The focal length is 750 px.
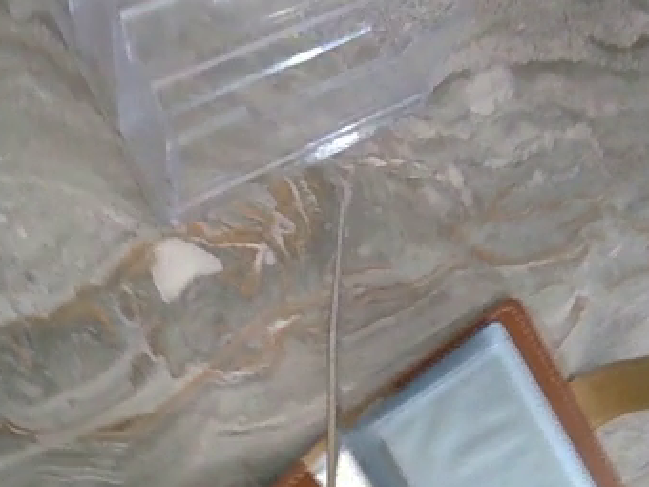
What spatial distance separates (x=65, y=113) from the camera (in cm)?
22.7

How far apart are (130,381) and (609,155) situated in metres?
0.203

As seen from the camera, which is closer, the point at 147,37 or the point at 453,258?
the point at 147,37

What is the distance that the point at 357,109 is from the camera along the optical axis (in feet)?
0.857

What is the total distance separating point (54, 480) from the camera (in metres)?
0.215

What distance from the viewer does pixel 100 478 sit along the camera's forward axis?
0.219 m

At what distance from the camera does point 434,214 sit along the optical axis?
0.881 ft

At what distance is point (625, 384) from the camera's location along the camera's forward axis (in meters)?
0.274

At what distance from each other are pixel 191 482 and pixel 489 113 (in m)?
0.168

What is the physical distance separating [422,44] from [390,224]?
0.068 m

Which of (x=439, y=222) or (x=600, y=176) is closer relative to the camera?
(x=439, y=222)

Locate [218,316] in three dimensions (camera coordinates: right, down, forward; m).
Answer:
(-0.034, 0.023, 0.237)

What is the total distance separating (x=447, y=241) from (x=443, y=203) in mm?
14

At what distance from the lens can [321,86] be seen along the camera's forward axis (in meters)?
0.257

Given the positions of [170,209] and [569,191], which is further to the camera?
[569,191]

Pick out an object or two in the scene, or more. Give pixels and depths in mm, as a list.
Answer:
- thin credit card [334,356]: 245 mm
- card holder [499,442]: 252 mm

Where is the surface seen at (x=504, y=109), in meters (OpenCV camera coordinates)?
(0.068, -0.050, 0.284)

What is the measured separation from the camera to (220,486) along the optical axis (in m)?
0.232
